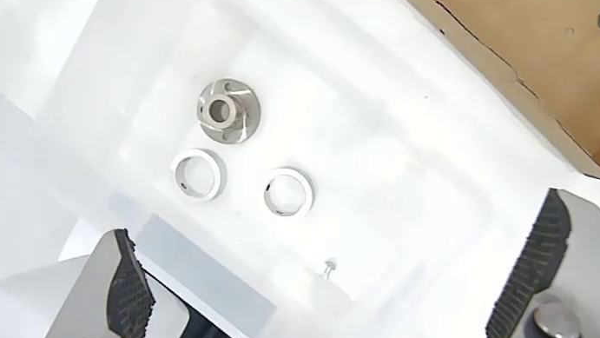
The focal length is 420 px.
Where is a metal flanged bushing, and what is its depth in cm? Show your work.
Location: (226, 104)
Endpoints: (228, 79), (228, 143)
Apparent size = 143 - 79 = 64 px
Physical size ≈ 5.5 cm
Distance = focal length · physical size / apparent size = 420 · 5.5 / 64 = 36.1 cm
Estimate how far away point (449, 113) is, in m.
0.346
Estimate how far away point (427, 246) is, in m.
0.372
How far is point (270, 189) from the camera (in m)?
0.381
